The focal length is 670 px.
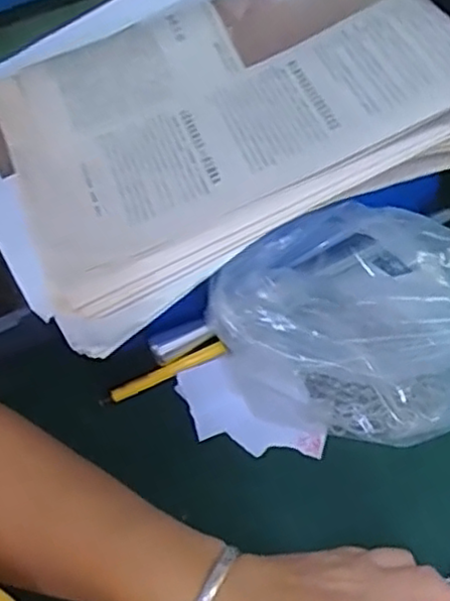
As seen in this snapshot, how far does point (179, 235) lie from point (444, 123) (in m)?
0.16

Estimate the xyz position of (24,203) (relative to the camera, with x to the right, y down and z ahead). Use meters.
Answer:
(-0.129, -0.062, 0.455)

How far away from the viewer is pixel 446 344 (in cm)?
39.8

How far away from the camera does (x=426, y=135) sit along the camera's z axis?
1.251ft

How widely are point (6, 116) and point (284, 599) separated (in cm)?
36.6

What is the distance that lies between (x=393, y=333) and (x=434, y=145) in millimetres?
112

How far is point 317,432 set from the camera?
429 mm

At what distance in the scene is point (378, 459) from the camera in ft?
1.37

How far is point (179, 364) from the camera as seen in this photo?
0.47m

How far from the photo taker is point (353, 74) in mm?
407

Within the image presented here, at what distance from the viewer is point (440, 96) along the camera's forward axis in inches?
14.91

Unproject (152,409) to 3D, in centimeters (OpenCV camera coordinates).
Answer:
(-4.9, 7.4, 45.9)

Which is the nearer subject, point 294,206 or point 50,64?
point 294,206

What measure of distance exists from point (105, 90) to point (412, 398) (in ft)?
0.95

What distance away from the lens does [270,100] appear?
1.404 feet

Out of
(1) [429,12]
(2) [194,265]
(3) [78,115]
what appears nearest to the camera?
(2) [194,265]

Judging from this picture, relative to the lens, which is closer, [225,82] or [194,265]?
[194,265]

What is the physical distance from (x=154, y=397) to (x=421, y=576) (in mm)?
212

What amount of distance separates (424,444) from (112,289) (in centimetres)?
21.7

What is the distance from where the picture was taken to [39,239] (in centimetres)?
43.4

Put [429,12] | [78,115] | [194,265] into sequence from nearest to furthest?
1. [194,265]
2. [429,12]
3. [78,115]

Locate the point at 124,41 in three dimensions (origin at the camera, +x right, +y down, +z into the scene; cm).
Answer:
(-7.0, -18.3, 49.6)
